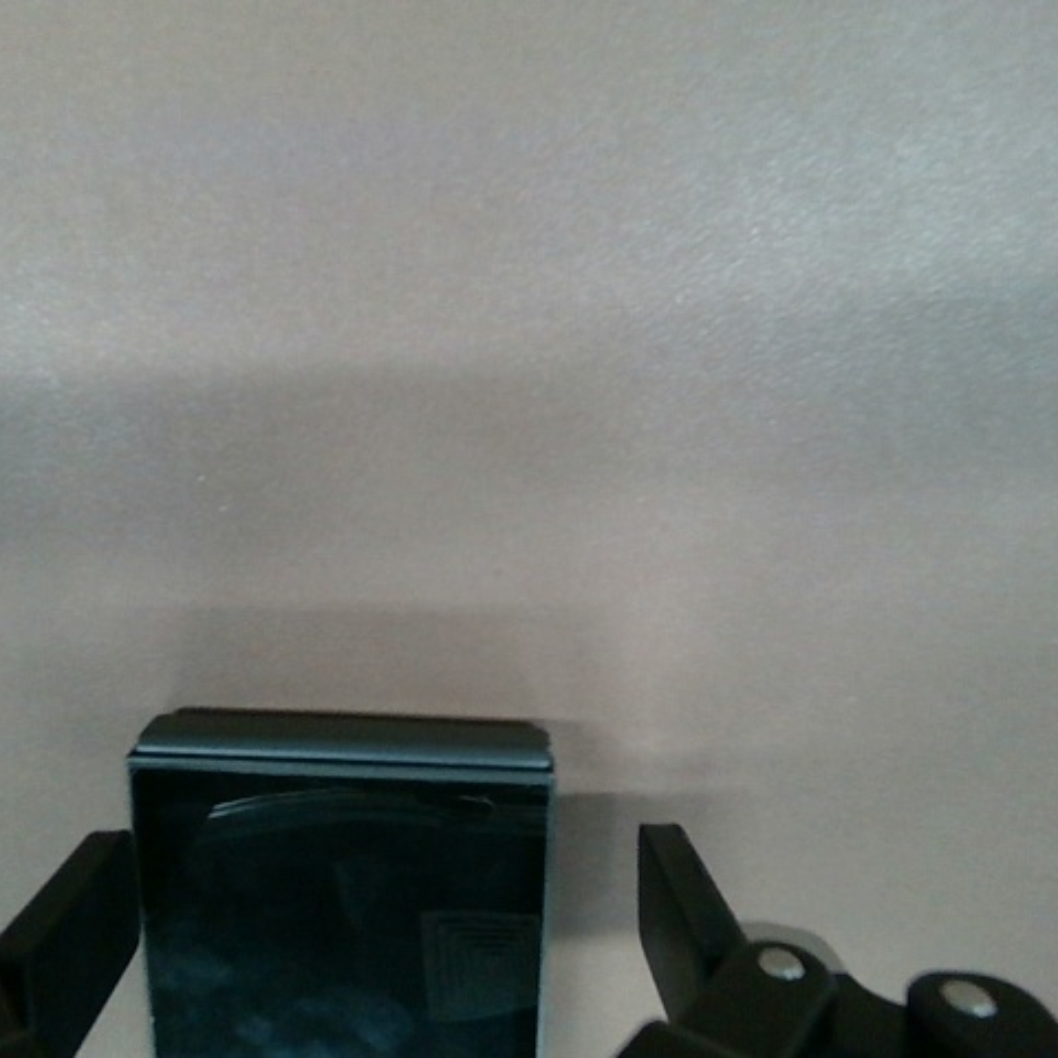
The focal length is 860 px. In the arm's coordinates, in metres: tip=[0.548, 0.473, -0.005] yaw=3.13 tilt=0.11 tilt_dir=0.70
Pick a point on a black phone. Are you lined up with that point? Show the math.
Black phone: pixel (344, 904)
Where the gripper would land: (387, 842)
Error right in the picture: about -0.005 m
Error up in the picture: about -0.001 m
Picture right, in the arm's axes = (cos(yaw), sin(yaw)) = (cos(3.13), sin(3.13)) = (-1.000, 0.012)
Picture up, in the arm's axes = (-sin(yaw), cos(yaw)) = (-0.012, -1.000)
Move = error right * picture right + error up * picture up = -0.005 * (-1.000, 0.012) + (-0.001) * (-0.012, -1.000) = (0.005, 0.001) m
Goal = tip + move = (0.548, 0.473) + (0.005, 0.001) = (0.553, 0.474) m
Distance to move = sqrt(0.005^2 + 0.001^2) = 0.005 m
Lined up (within 0.02 m)? 0.005 < 0.02, so yes
